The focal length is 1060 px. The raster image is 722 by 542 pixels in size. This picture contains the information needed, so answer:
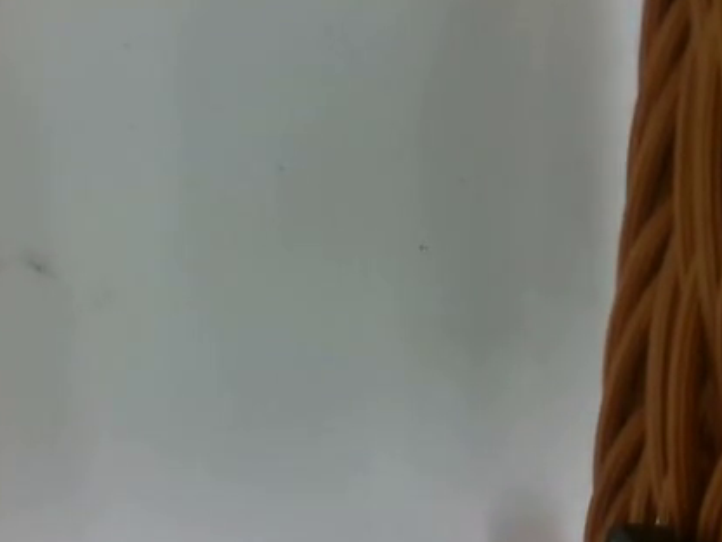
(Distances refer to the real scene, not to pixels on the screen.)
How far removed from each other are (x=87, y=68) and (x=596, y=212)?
0.162 metres

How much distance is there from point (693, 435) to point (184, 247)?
0.169 m

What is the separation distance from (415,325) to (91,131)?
10.6cm

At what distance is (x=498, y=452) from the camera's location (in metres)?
0.321

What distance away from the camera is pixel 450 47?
304mm

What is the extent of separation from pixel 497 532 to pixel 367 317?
0.082 m

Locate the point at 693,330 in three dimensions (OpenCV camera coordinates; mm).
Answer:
(37, 7, 122)

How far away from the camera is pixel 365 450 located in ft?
0.978

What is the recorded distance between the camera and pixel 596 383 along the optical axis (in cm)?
33.7

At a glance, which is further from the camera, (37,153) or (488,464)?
(488,464)

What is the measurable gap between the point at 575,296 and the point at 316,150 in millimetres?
99

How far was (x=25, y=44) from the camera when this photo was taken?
0.807ft

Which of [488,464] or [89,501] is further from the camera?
[488,464]

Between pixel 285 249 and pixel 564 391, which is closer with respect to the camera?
pixel 285 249

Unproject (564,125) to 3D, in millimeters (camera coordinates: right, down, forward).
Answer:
(61, -43, 325)

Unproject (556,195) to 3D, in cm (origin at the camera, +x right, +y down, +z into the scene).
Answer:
(5.8, -2.3, 32.5)

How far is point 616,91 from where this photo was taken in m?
0.334

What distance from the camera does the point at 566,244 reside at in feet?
1.078

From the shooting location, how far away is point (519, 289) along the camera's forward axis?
1.053ft

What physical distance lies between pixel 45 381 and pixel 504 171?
144 mm

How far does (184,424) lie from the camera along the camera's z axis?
27.1 cm
